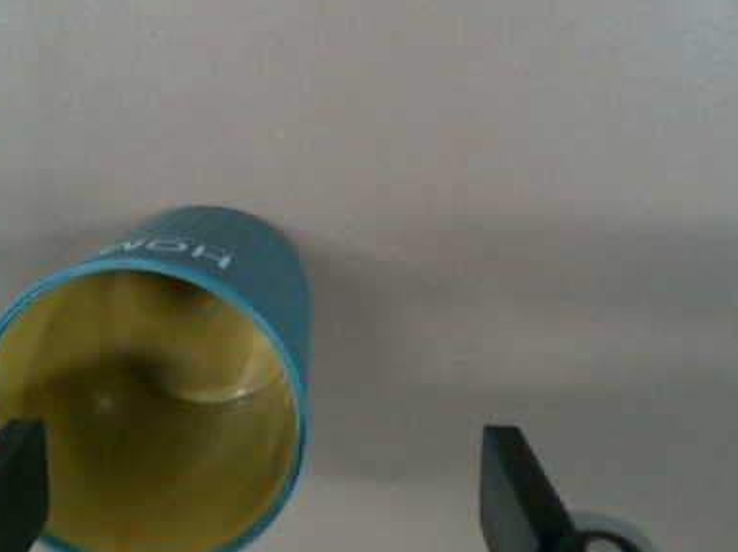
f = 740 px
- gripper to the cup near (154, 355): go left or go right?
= left
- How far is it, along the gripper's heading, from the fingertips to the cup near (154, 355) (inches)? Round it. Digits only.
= 4
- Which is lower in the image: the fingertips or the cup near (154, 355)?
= the fingertips
